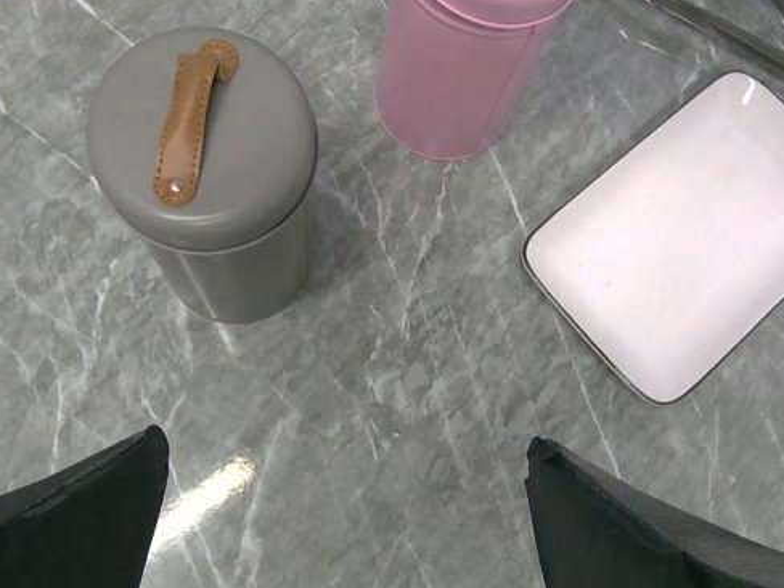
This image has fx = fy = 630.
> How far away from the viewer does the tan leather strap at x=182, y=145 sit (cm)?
about 28.0 cm
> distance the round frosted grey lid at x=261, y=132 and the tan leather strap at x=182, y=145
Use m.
about 0.036 m
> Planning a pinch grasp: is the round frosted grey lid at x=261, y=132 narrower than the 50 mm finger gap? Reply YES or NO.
NO
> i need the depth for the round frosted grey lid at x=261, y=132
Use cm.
about 29.0 cm
